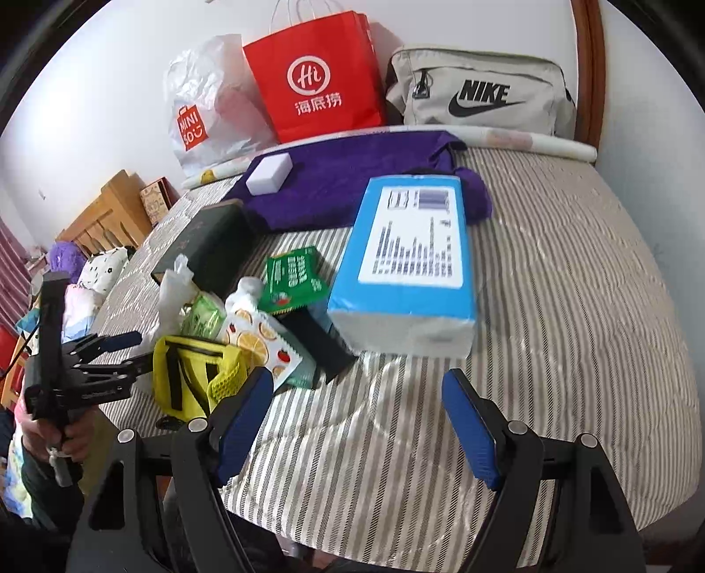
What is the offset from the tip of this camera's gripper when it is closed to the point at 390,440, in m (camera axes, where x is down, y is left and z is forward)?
(0.057, -0.020, 0.034)

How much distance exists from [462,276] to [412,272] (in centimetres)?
3.1

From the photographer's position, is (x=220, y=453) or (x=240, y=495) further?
(x=240, y=495)

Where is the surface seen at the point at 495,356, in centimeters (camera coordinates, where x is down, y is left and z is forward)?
(4.1, -10.1, 18.0)

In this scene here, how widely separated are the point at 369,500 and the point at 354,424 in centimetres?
5.6

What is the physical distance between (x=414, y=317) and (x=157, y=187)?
1019mm

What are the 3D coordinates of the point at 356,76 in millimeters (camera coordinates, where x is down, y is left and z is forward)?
(-407, 4, 371)

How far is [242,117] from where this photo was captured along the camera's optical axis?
439 millimetres

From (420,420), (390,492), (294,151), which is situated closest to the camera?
(390,492)

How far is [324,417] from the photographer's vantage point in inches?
7.13

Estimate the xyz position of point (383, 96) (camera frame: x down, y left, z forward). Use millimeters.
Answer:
(-406, -49, 428)

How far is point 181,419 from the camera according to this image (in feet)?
0.61

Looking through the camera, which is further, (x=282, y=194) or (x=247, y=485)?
(x=282, y=194)

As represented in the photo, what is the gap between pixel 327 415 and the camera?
7.13 inches

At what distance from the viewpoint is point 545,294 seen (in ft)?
0.65

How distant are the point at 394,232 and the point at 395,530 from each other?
0.670ft

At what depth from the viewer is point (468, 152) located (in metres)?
0.38

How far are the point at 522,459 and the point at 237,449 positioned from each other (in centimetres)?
8.5

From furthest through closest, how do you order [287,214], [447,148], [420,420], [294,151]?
[294,151] → [447,148] → [287,214] → [420,420]

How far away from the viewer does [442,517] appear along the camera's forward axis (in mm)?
124

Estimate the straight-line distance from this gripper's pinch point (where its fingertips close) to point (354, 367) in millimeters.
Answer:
72

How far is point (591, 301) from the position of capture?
0.18m

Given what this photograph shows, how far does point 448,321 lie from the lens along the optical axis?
14.6cm

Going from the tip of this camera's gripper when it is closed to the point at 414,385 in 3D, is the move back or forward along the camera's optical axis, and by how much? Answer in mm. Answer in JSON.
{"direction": "forward", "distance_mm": 53}

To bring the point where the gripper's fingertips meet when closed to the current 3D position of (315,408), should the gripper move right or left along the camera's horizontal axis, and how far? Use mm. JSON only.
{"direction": "left", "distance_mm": 32}

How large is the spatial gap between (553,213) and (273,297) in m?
0.33

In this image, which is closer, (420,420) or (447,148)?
(420,420)
